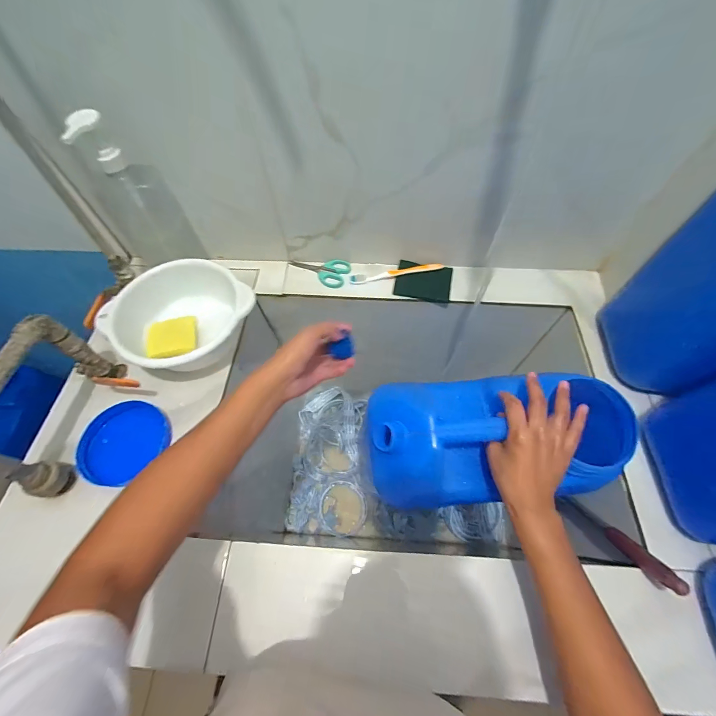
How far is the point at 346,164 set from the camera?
506 mm

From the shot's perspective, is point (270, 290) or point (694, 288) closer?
point (694, 288)

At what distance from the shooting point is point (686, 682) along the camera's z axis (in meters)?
0.39

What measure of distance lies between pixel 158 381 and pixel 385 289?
0.42 m

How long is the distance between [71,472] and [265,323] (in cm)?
38.2

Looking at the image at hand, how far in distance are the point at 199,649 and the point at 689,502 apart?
2.021 ft

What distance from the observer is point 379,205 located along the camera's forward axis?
1.825 ft

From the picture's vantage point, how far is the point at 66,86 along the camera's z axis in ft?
1.45

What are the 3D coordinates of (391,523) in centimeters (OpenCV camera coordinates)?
(7.7, 38.3, 78.4)

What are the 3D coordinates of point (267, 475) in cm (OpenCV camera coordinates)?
(-21.9, 28.3, 81.7)

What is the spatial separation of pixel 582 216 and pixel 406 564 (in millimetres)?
618

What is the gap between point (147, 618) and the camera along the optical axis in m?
0.40

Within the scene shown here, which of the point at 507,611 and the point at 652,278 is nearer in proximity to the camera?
the point at 507,611

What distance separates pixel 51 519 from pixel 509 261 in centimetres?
85.9

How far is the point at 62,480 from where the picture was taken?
1.501 ft

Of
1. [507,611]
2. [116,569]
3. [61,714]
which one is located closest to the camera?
[61,714]

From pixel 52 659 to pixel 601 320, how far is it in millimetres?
712

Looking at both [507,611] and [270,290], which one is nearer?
[507,611]

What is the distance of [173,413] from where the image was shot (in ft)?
1.75

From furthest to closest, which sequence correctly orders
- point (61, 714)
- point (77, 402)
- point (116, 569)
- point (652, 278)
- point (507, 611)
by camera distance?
point (77, 402), point (652, 278), point (507, 611), point (116, 569), point (61, 714)

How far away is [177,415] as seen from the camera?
0.54 metres

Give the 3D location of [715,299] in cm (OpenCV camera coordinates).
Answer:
(41.4, -6.8, 39.3)

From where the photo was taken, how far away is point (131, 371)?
0.56m
